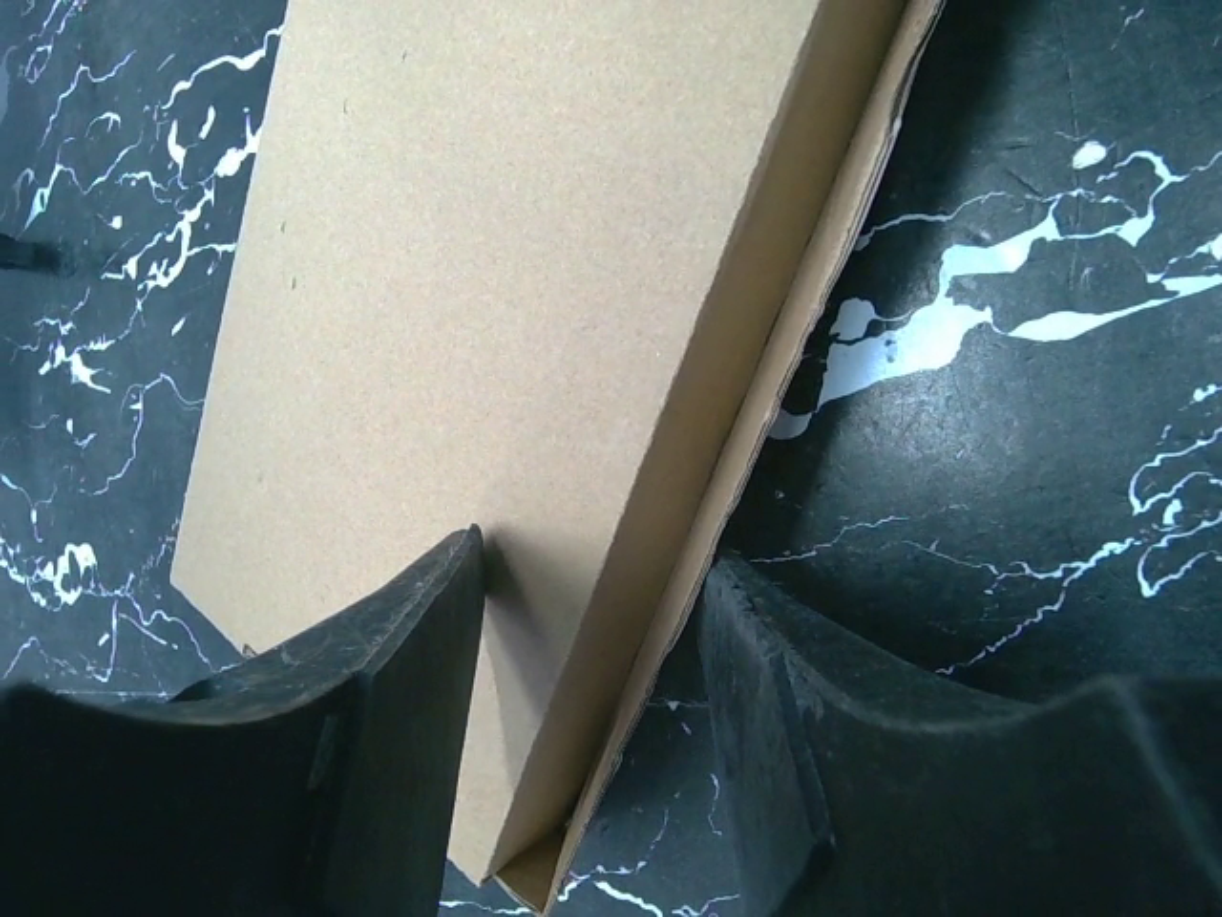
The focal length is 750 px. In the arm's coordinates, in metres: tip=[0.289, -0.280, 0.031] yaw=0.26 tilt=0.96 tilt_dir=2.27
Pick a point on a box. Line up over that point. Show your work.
Box: pixel (537, 224)
Spot straight below the gripper: (588, 558)
Error right in the picture ≈ -0.003 m
Error up in the picture ≈ 0.063 m
Picture right, in the arm's axes = (cos(yaw), sin(yaw)) = (cos(0.26), sin(0.26)) = (0.966, 0.257)
Picture up, in the arm's axes = (-sin(yaw), cos(yaw)) = (-0.257, 0.966)
Move = error right × picture right + error up × picture up = -0.003 × (0.966, 0.257) + 0.063 × (-0.257, 0.966) = (-0.019, 0.060) m
New position = tip + move = (0.289, -0.280) + (-0.019, 0.060) = (0.270, -0.220) m
Length of the move = √((-0.019)² + 0.060²) = 0.063 m
Lined up before moving (within 0.02 m)? 0.063 ≥ 0.02, so no
